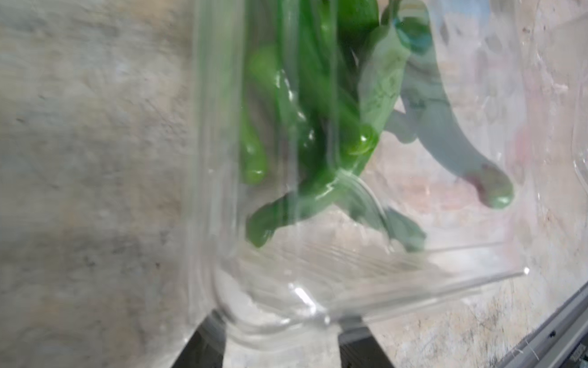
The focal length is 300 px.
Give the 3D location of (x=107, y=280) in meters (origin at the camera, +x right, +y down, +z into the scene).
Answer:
(-0.066, 0.032, 0.106)

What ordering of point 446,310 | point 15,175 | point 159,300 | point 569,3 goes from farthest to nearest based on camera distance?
point 569,3
point 446,310
point 159,300
point 15,175

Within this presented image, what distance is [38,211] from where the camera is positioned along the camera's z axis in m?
0.094

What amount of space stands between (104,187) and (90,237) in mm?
16

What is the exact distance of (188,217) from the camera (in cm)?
12.1

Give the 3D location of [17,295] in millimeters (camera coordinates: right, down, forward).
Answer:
(-86, 32, 93)

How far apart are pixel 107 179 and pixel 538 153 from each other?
0.402 m

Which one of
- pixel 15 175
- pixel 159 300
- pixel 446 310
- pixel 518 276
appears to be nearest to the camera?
pixel 15 175

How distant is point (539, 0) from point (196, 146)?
430mm

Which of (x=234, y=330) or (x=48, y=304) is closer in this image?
(x=48, y=304)

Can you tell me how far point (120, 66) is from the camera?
105 millimetres

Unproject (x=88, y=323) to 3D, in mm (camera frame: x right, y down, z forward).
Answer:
(-70, 44, 104)

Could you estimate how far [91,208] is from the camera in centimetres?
10.2

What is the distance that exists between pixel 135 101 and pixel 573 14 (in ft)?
1.881

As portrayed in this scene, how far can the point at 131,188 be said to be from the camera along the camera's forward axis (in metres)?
0.109

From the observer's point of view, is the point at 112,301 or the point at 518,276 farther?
the point at 518,276

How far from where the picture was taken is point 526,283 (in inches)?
12.29

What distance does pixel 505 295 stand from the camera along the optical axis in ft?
0.935

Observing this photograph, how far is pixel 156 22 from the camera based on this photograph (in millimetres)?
111

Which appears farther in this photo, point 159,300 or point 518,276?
point 518,276

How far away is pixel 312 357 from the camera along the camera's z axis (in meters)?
0.159
